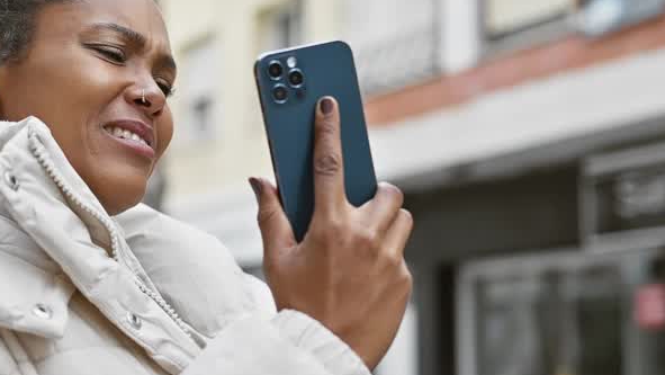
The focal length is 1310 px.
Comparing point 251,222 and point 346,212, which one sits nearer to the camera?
point 346,212

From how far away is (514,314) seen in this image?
1410 cm

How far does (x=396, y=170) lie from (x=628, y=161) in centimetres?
309

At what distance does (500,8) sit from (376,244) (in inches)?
503

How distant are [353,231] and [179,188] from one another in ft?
58.9

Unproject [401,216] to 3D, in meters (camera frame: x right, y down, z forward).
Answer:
(0.07, 0.03, 1.36)

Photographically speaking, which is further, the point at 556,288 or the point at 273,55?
the point at 556,288

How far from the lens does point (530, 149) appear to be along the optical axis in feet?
42.0

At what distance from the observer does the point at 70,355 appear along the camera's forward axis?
4.50 ft

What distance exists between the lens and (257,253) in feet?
57.7

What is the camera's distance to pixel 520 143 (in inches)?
507

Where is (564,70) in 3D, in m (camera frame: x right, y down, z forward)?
(2.16, -1.10, 12.53)

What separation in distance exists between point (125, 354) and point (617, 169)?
36.8 ft

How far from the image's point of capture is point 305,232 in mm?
1371

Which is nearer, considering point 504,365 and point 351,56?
point 351,56

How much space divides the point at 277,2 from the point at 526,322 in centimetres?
627

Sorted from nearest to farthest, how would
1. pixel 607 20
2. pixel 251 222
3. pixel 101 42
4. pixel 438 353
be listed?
pixel 101 42, pixel 607 20, pixel 438 353, pixel 251 222

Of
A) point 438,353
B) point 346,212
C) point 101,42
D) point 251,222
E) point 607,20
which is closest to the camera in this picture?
point 346,212

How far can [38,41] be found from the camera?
5.35 feet

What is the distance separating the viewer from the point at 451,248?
14274 millimetres

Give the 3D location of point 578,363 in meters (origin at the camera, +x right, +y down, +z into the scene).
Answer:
(2.47, 1.77, 13.37)

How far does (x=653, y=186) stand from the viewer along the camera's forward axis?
11.9 metres

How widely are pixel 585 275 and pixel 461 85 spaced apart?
234cm
